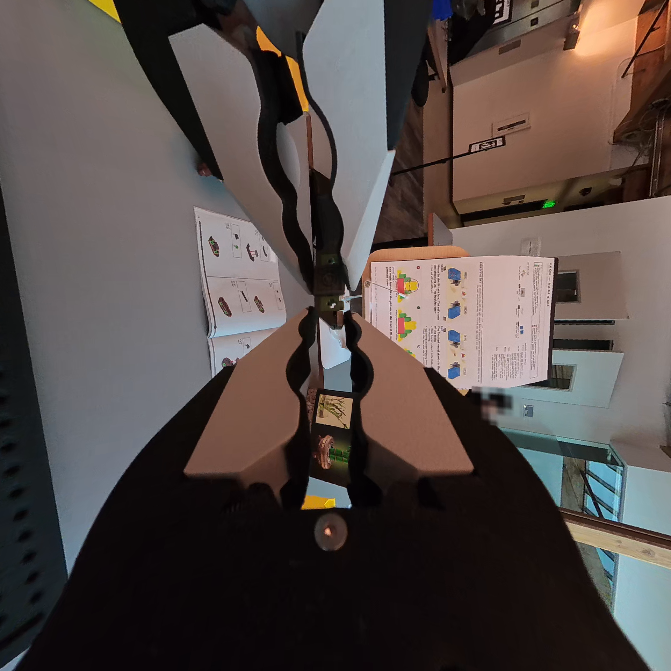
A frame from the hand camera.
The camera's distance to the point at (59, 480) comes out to 29.1 cm.
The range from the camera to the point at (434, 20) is 172.0 cm.
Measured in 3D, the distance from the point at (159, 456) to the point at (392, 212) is 361.3 cm.
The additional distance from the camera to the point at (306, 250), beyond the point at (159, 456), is 6.6 cm.
